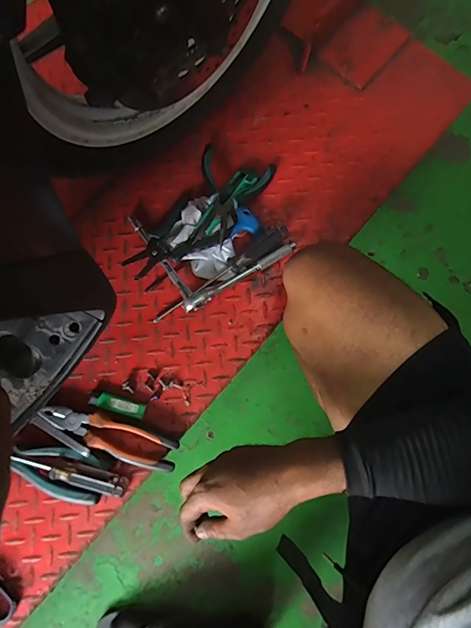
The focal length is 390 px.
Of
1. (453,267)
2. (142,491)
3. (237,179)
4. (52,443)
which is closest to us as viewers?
(52,443)

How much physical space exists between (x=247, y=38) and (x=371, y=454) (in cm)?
56.8

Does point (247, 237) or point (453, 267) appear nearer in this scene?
point (247, 237)

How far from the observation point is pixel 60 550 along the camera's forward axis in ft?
1.744

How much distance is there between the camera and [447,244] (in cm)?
78.2

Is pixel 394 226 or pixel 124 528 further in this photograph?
pixel 394 226

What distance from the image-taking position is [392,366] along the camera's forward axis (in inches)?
16.54

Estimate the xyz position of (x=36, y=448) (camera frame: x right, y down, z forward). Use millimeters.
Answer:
(-273, 184, 541)

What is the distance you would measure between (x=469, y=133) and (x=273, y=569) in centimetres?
92.4

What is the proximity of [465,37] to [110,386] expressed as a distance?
1.011m

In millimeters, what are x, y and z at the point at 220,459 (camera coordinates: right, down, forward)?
(-16, 152, 410)

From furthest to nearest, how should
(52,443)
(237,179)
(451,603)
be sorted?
(237,179) > (52,443) > (451,603)

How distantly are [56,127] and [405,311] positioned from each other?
440mm

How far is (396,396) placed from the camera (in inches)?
15.65

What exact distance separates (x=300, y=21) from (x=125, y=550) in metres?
0.957

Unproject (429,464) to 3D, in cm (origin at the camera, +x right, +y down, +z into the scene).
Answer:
(16.5, 12.8, 33.6)

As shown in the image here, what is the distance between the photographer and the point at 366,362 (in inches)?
17.12

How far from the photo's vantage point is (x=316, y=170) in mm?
640

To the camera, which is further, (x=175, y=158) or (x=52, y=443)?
(x=175, y=158)

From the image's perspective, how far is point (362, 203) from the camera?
0.638 m

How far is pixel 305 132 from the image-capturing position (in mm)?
655

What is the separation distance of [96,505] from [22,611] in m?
0.153

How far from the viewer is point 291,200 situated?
2.073ft
